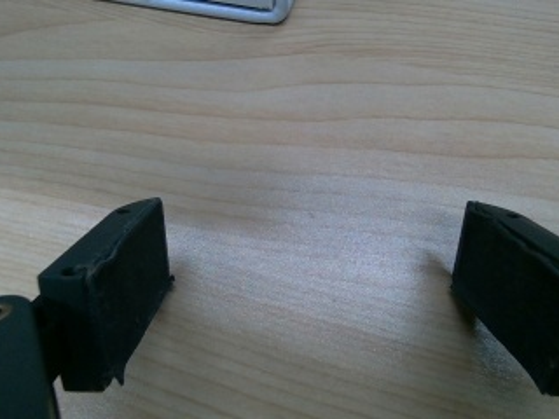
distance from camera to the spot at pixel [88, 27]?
5.8 in.
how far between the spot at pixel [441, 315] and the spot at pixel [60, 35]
6.5 in.
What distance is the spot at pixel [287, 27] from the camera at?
5.8 in.
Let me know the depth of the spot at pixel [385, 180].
4.6 in.
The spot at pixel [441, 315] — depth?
3.8 in.
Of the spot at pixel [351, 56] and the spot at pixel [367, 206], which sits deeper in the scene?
The spot at pixel [351, 56].
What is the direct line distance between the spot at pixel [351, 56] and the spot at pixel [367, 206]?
2.5 in.
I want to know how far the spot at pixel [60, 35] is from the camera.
5.7 in.
